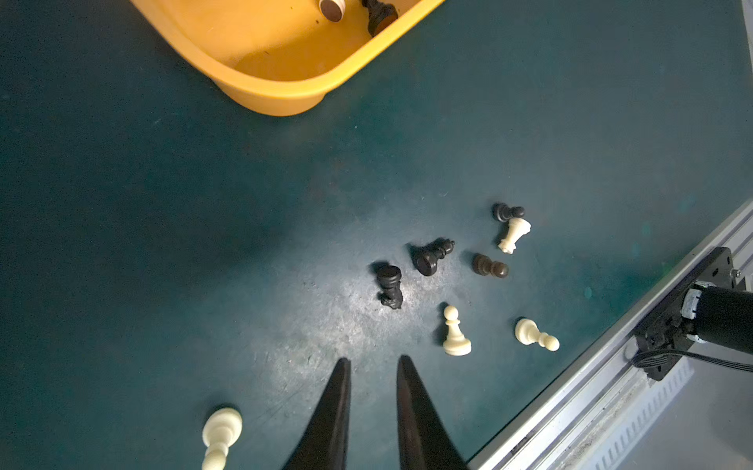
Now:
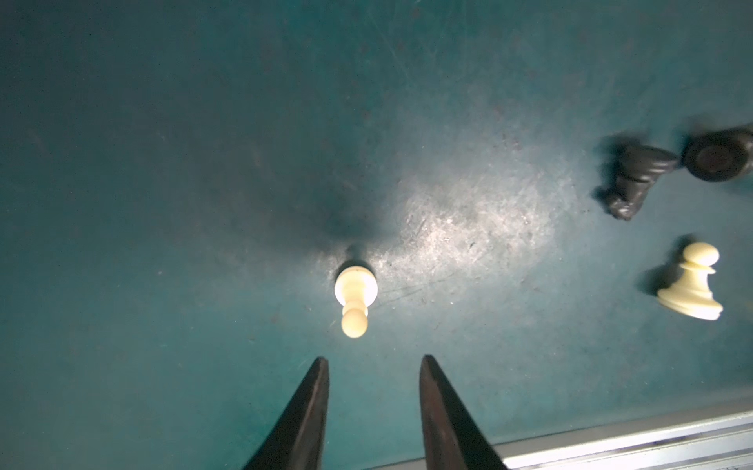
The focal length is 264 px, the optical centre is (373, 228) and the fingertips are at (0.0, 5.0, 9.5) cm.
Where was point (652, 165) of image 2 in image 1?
[388, 280]
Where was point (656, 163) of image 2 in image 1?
[390, 278]
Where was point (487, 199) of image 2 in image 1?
[308, 323]
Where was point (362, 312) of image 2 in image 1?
[221, 451]
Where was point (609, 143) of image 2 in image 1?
[372, 268]
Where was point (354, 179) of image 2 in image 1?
[204, 342]
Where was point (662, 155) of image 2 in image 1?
[394, 271]
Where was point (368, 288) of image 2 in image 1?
[232, 425]
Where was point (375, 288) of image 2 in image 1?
[240, 422]
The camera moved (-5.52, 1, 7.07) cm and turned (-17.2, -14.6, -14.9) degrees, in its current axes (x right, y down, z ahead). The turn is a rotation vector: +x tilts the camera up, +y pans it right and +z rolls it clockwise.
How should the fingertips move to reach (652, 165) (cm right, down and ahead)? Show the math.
In image 1: (388, 280)
Lens distortion: small
With the camera's turn undone = (388, 280) rotated by (17.2, 14.6, 14.9) degrees = (453, 212)
Disparity in x = 453 − 652 = -199 px
Pixels from centre = 453 − 373 = 80 px
Depth = (focal length × move right − pixels from centre × move ahead) ÷ disparity = (264 × (-5.52) − 80 × 7.07) ÷ (-199) = (-1457.28 − 565.6) ÷ (-199) = -2022.88 ÷ (-199) = 10.2 cm
Right of the camera ≈ 10.9 cm
Down from the camera ≈ -2.3 cm
Offset = (right, down, depth) − fingertips = (10.9, -2.3, 10.2) − (0.0, 5.0, 9.5) = (10.9, -7.3, 0.7) cm
Between the fingers? no
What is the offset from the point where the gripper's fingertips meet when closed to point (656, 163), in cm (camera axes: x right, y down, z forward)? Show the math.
In image 1: (390, 278)
Lens distortion: small
With the camera's turn undone = (390, 278) rotated by (17.2, 14.6, 14.9) degrees = (456, 211)
Disparity in x = 456 − 656 = -200 px
Pixels from centre = 456 − 373 = 83 px
Depth = (focal length × move right − pixels from centre × move ahead) ÷ disparity = (264 × (-5.52) − 83 × 7.07) ÷ (-200) = (-1457.28 − 586.81) ÷ (-200) = -2044.09 ÷ (-200) = 10.2 cm
Right of the camera = (x − centre x) × depth ÷ focal length = (656 − 373) × 10.2 ÷ 264 = 10.9 cm
Down from the camera = (y − centre y) × depth ÷ focal length = (163 − 228) × 10.2 ÷ 264 = -2.5 cm
Offset = (right, down, depth) − fingertips = (10.9, -2.5, 10.2) − (0.0, 5.0, 9.5) = (10.9, -7.5, 0.7) cm
Between the fingers? no
